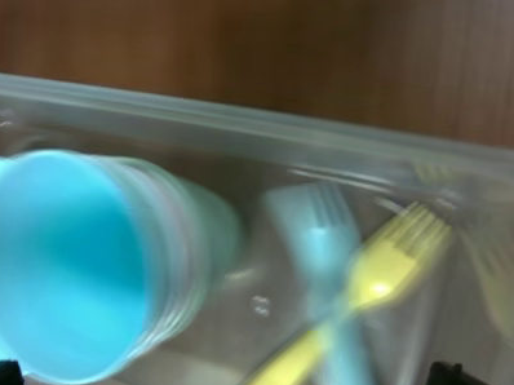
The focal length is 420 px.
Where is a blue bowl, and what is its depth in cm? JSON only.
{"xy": [60, 266], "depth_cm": 16.2}
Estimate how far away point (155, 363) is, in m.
0.269
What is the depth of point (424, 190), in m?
0.210
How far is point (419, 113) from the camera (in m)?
0.208
